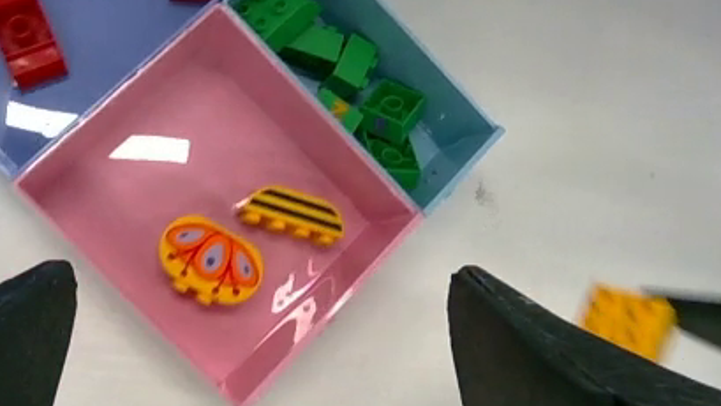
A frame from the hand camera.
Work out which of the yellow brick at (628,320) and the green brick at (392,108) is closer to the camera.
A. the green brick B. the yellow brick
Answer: B
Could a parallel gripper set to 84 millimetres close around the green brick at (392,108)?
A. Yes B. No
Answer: A
